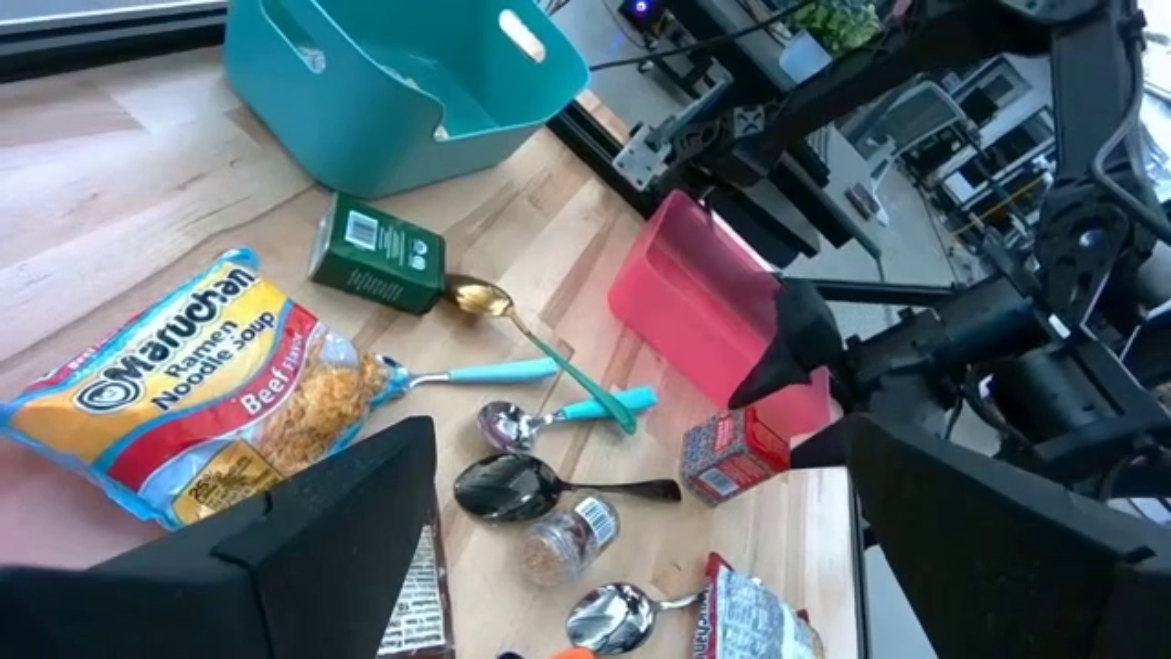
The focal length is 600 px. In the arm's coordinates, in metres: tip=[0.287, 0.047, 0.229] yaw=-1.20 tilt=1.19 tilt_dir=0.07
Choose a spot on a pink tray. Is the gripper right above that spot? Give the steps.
Pink tray: pixel (692, 321)
Spot straight below the gripper: below the image
Error right in the image ~ 0.247 m
Error up in the image ~ 0.321 m
Image right, in the arm's axes = (cos(yaw), sin(yaw)) = (cos(-1.20), sin(-1.20)) = (0.362, -0.932)
Image up, in the arm's axes = (-sin(yaw), cos(yaw)) = (0.932, 0.362)
Move = error right * image right + error up * image up = 0.247 * (0.362, -0.932) + 0.321 * (0.932, 0.362) = (0.389, -0.114) m
Goal = tip + move = (0.287, 0.047) + (0.389, -0.114) = (0.676, -0.067) m
Distance to move = sqrt(0.389**2 + (-0.114)**2) = 0.405 m
Lined up (within 0.02 m)? 0.405 >= 0.02, so no
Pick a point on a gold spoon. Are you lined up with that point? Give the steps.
Gold spoon: pixel (478, 295)
Spot straight below the gripper: below the image
Error right in the image ~ 0.051 m
Error up in the image ~ 0.260 m
Image right, in the arm's axes = (cos(yaw), sin(yaw)) = (cos(-1.20), sin(-1.20)) = (0.362, -0.932)
Image up, in the arm's axes = (-sin(yaw), cos(yaw)) = (0.932, 0.362)
Move = error right * image right + error up * image up = 0.051 * (0.362, -0.932) + 0.260 * (0.932, 0.362) = (0.261, 0.047) m
Goal = tip + move = (0.287, 0.047) + (0.261, 0.047) = (0.548, 0.094) m
Distance to move = sqrt(0.261**2 + 0.047**2) = 0.265 m
Lined up (within 0.02 m)? 0.265 >= 0.02, so no
